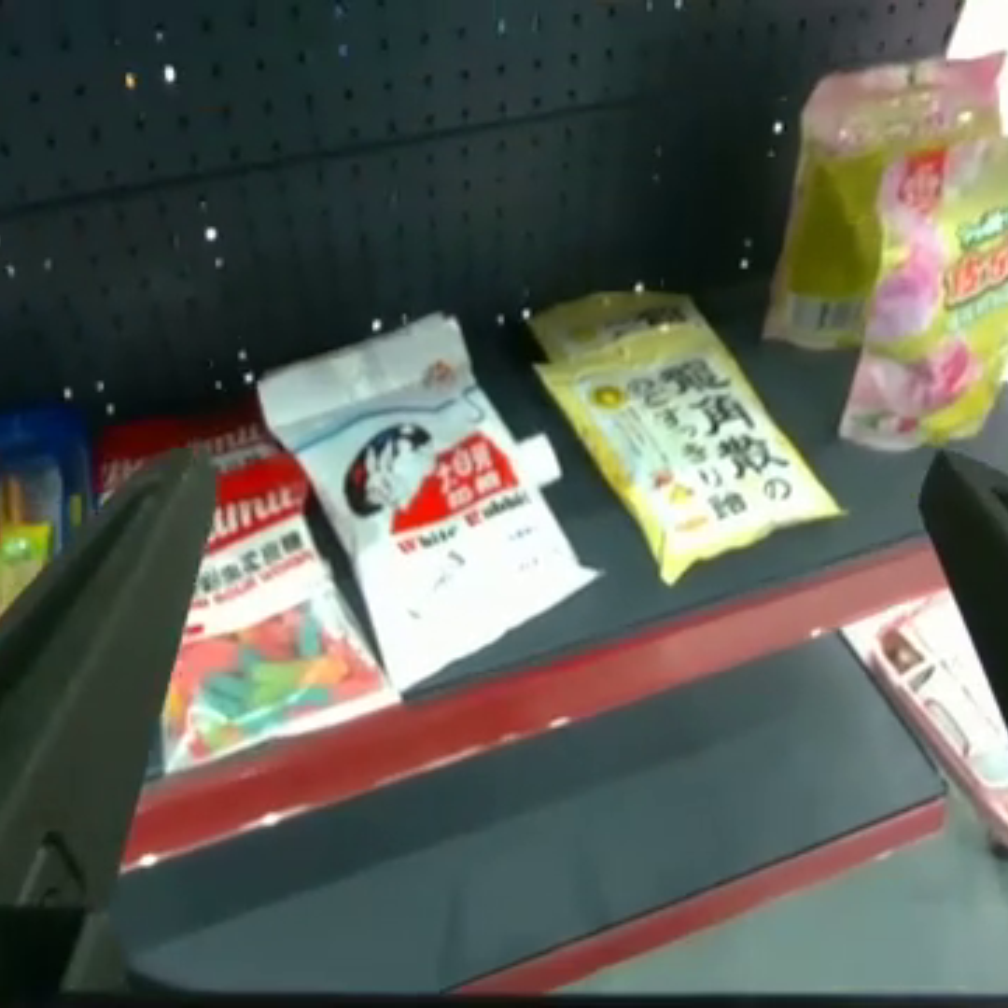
- When pixel columns are numbered from the left, which object has the smaller column index, the white packet at (379, 410) or the yellow packet at (709, 474)?
- the white packet
- If the yellow packet at (709, 474) were exchanged with the white packet at (379, 410), would the yellow packet at (709, 474) have to travel rightward in the camera's view?
- no
